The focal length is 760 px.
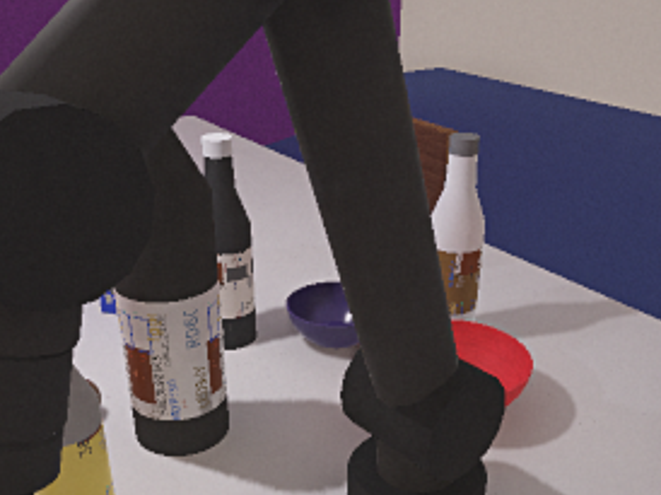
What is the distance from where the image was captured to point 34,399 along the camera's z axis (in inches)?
13.34

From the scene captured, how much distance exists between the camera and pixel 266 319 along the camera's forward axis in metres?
0.909

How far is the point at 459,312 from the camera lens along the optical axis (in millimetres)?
835

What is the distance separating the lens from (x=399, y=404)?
536 millimetres

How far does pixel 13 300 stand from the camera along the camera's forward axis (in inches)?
12.24

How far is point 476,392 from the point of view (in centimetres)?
53.5

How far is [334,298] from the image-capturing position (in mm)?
905

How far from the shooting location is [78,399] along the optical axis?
514mm
